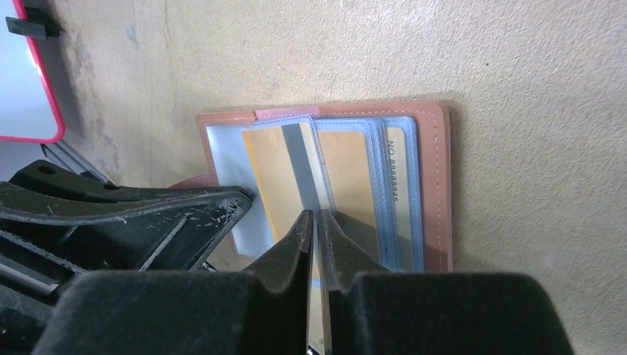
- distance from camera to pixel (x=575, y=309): 4.2 in
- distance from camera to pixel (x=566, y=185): 3.8 in
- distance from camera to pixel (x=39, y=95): 13.4 in
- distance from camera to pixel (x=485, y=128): 4.2 in
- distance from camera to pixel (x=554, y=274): 4.3 in
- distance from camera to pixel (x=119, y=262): 6.8 in
